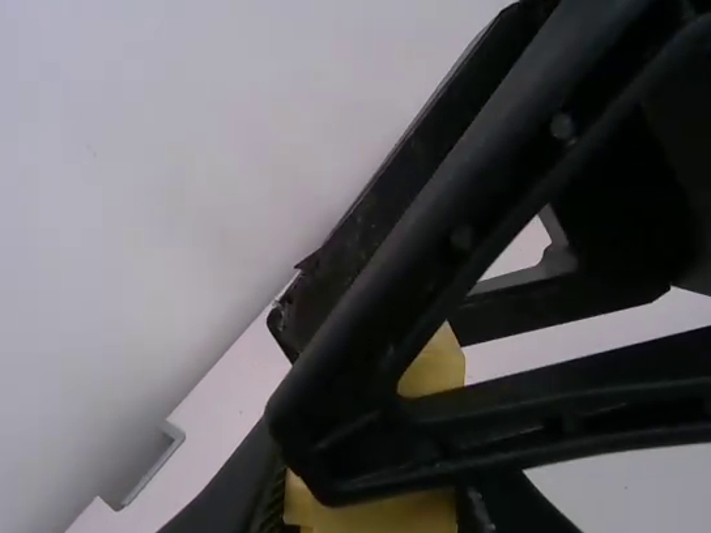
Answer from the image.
Question: What's the spacing between the jaw tips and the yellow block at (x=371, y=516), in centimeters? Roughly is fine.
Answer: roughly 2 centimeters

